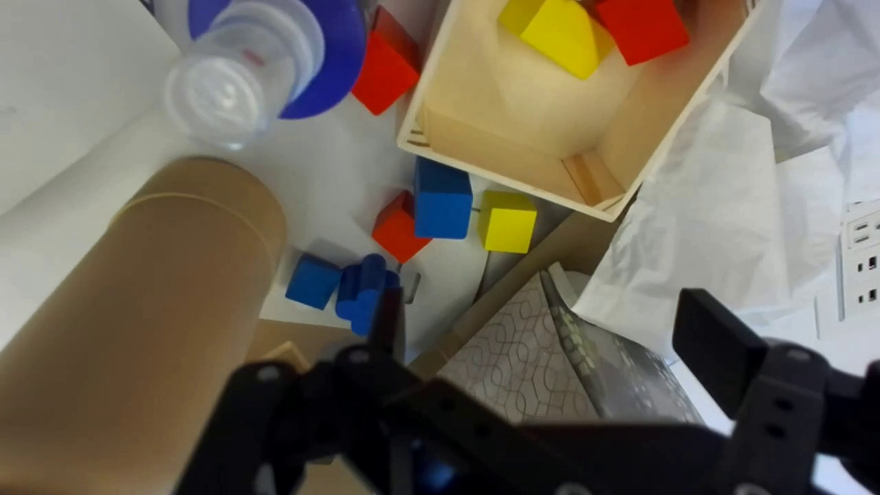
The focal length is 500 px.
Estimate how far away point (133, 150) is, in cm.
30.0
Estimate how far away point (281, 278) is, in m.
0.369
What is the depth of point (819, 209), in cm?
30.9
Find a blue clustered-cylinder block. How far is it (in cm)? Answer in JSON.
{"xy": [367, 291], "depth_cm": 33.3}
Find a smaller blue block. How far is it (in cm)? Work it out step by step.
Pixel: (313, 282)
Opposite edges: (292, 273), (335, 290)
Apparent size = √((335 - 292)² + (290 - 273)²) = 46 px
True size ≈ 3.2 cm
Distance = focal length · true size / apparent size = 500 · 3.2 / 46 = 34.8 cm
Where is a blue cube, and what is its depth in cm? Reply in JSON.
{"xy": [443, 206], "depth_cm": 26.7}
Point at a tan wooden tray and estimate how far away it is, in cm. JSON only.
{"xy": [496, 148], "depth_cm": 29.2}
